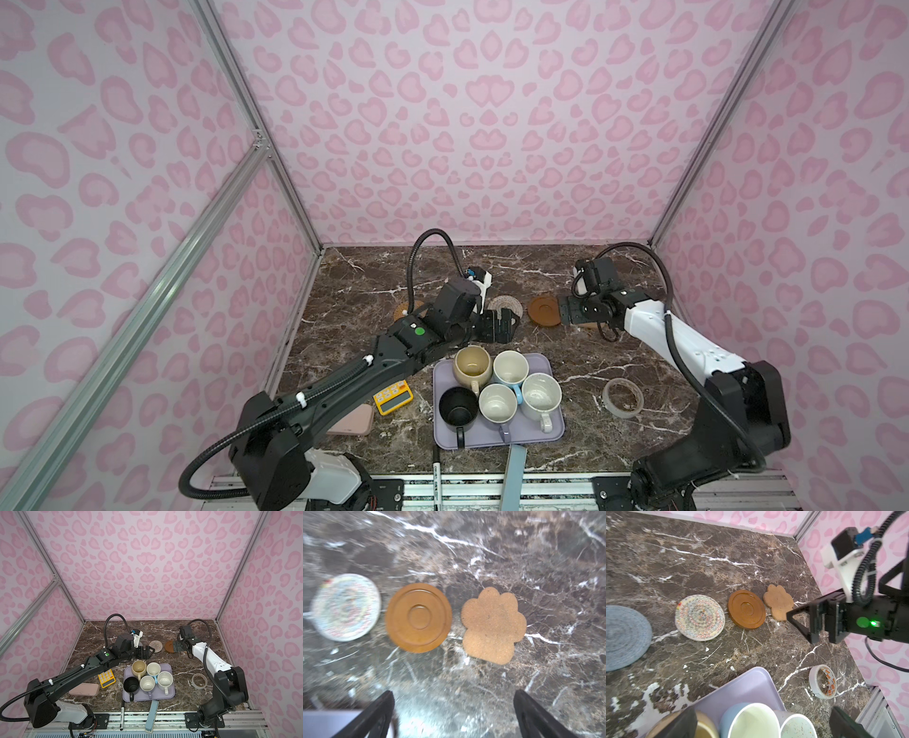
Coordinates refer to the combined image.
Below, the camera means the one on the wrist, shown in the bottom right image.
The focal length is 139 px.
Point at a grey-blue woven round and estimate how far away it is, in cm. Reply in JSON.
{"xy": [608, 637], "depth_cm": 23.1}
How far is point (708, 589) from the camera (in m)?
0.352
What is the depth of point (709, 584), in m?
0.358
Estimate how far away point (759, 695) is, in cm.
32.4
